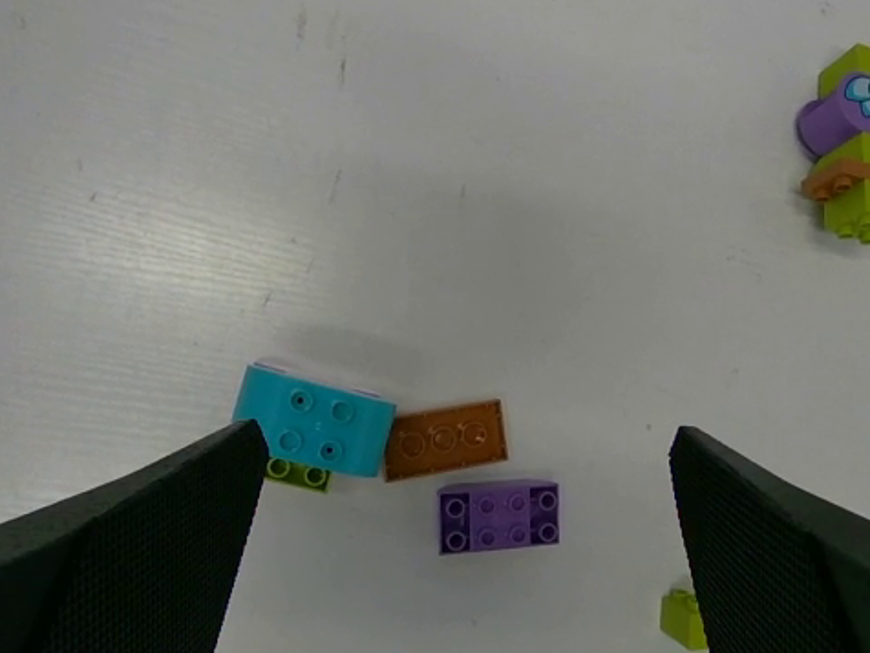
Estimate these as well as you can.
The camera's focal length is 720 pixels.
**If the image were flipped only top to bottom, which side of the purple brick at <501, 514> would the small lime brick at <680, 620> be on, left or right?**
right

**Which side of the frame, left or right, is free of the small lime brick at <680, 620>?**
left

